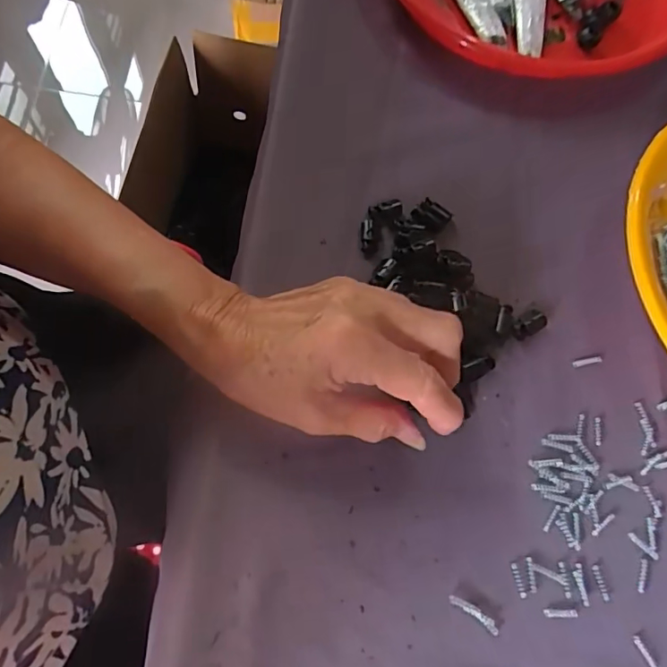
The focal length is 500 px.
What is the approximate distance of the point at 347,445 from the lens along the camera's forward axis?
28.7cm

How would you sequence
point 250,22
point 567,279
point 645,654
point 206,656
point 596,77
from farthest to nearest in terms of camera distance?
point 250,22 → point 596,77 → point 567,279 → point 645,654 → point 206,656

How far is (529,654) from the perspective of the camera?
10.93 inches

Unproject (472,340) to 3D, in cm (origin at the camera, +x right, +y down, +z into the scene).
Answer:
(7.9, 0.2, 30.6)

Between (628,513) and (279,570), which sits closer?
(279,570)

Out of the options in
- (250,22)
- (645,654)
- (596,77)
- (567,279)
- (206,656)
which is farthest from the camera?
(250,22)

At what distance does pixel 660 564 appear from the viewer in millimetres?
299

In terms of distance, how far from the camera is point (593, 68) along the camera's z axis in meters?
0.369

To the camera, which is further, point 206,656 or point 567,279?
point 567,279

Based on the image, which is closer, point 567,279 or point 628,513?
point 628,513

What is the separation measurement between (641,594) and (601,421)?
0.282 ft

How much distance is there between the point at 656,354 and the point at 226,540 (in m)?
0.270

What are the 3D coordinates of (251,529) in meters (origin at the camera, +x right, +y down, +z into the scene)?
(-0.045, 0.101, 0.271)

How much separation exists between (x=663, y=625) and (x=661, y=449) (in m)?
0.086

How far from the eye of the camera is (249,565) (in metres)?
0.266

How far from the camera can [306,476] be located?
0.919 ft

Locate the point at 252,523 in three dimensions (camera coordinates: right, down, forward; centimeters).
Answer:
(-4.4, 9.8, 27.2)

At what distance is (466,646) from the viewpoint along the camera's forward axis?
0.898ft

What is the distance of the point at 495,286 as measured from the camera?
0.324 metres

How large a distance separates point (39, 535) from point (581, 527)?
0.971 ft

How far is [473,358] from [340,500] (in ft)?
0.361

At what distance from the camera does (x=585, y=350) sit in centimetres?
32.3

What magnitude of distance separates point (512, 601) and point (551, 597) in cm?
2.0
